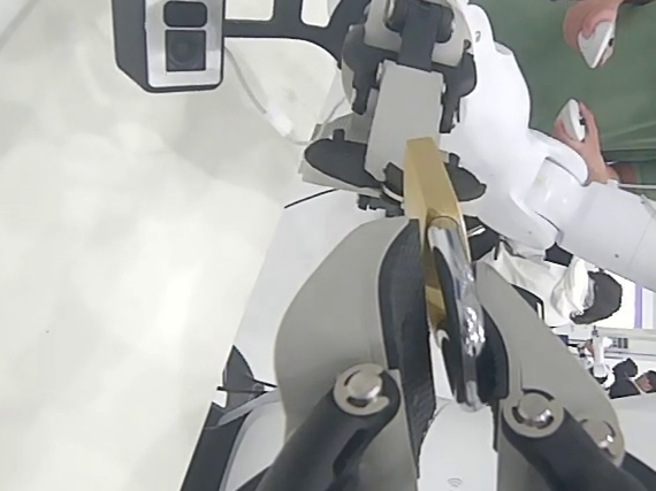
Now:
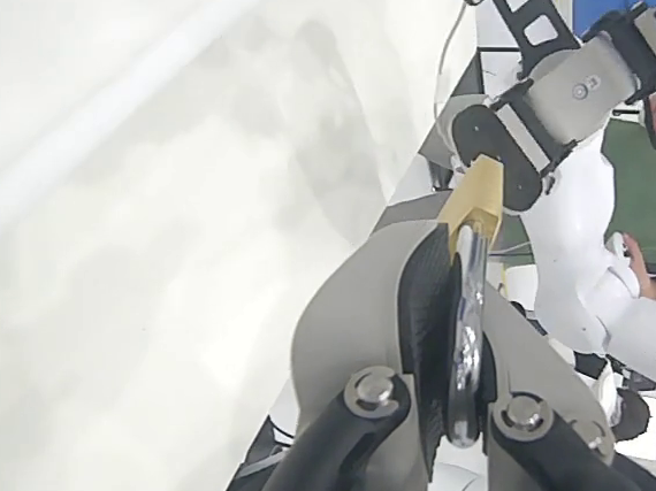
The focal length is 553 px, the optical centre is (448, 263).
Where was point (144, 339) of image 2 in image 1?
[56, 342]
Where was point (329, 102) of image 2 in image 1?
hidden
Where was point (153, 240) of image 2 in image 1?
[37, 236]
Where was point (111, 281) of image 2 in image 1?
out of view
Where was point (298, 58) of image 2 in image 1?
out of view
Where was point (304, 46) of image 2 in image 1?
out of view
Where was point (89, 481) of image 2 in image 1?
out of view
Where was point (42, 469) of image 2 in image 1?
out of view
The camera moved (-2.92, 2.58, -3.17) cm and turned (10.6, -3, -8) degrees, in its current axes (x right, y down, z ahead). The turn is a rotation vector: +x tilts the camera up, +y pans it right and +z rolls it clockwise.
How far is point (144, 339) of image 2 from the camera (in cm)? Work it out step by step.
Match in image 1: (56, 342)
Lens distortion: too large to triangulate
Depth by eye: about 36.2 cm
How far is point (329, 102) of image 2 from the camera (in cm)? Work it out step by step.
Match in image 1: hidden, so can't triangulate
Depth by eye: about 53.2 cm
